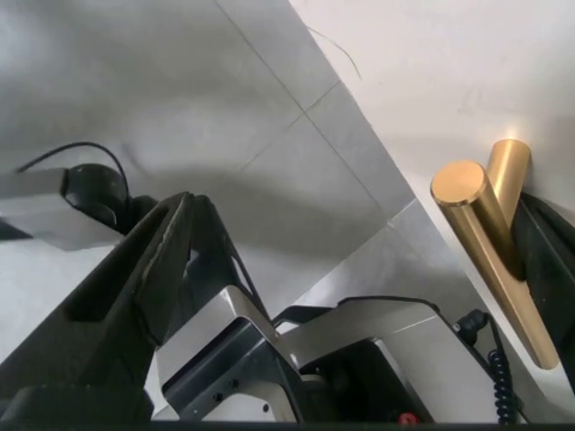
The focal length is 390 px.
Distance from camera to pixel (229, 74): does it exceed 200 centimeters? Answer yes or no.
No
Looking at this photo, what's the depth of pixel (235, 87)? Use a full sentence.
In camera coordinates, pixel (235, 87) has a depth of 64.0 centimeters.
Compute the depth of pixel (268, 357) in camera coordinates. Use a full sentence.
Measured from the camera, pixel (268, 357) is 40.4 centimeters away.
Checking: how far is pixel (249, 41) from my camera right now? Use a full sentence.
Pixel (249, 41) is at a depth of 60.0 centimeters.
